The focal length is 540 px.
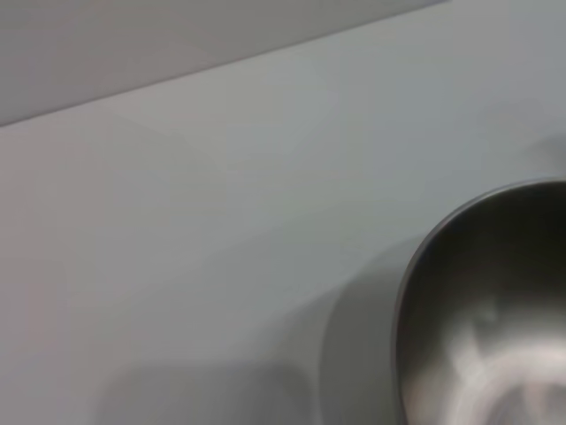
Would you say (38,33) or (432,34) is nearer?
(38,33)

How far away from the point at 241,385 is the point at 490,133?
0.273 m

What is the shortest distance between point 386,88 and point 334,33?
8.7 cm

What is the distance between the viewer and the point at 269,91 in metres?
0.438

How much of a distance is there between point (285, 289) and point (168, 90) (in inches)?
8.04

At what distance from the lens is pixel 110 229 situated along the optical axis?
0.344 meters

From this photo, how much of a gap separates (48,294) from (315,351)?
0.156 metres

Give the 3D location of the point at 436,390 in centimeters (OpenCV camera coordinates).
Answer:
(7.9, 8.7, 26.9)

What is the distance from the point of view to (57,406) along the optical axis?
0.893 feet

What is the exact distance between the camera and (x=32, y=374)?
28.2 cm

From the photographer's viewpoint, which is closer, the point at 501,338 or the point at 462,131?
the point at 501,338

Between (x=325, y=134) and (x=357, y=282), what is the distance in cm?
13.2

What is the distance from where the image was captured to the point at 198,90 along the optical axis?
43.4 centimetres

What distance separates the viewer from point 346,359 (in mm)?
295

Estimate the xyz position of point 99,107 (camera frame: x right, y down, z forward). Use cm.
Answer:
(-13.5, -8.2, 41.3)

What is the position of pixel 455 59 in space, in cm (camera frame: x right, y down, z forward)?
(15.7, -13.6, 47.6)

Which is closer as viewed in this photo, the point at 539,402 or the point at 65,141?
the point at 539,402

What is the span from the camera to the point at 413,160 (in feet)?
1.297

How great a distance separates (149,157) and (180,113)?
5.1 centimetres

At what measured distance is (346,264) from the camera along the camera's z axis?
1.097ft

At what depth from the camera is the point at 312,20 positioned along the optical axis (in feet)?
1.549
